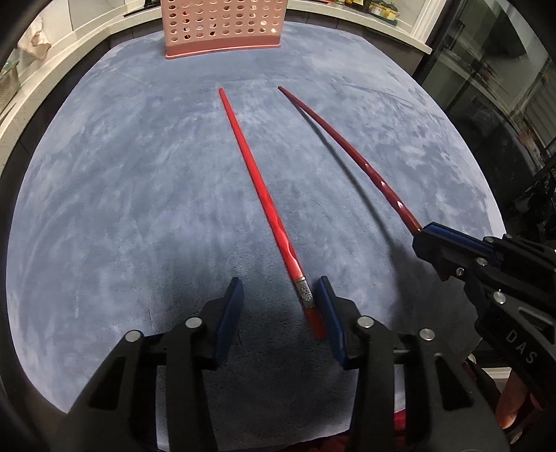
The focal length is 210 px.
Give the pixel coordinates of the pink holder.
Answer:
(222, 28)

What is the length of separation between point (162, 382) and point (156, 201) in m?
0.122

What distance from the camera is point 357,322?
75 mm

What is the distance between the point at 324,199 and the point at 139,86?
0.263 meters

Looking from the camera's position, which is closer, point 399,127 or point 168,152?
point 168,152

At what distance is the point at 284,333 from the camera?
4.50 inches

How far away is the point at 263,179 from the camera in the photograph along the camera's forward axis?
0.494 feet

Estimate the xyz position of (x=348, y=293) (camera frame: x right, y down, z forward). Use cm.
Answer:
(4.5, 4.3, 12.8)

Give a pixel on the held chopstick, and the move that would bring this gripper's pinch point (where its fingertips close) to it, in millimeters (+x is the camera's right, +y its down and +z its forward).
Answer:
(361, 160), offset (64, -85, 20)

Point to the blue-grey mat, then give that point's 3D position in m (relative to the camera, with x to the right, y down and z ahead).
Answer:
[121,194], at (-0.120, -0.024, 0.131)

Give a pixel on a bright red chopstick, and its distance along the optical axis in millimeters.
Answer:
(259, 187), 144 millimeters

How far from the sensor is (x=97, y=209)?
123mm

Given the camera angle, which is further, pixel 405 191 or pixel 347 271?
pixel 405 191

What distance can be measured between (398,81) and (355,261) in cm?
36.8

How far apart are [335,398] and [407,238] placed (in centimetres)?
13.1

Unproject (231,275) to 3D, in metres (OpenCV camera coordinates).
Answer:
(-0.028, 0.030, 0.123)

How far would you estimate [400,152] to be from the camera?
190mm

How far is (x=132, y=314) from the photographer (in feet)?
0.338

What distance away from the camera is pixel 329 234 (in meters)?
0.142

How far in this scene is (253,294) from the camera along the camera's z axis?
121 mm

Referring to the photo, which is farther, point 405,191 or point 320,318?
point 405,191
